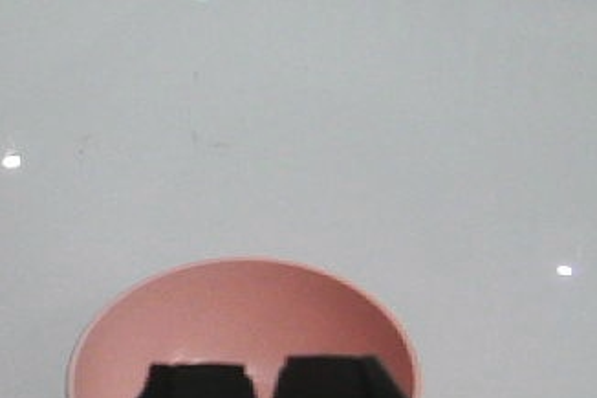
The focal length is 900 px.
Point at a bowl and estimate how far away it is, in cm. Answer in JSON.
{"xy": [246, 312], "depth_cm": 41.0}
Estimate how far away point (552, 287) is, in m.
0.479
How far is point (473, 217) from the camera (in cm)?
53.3
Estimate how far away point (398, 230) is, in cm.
52.2
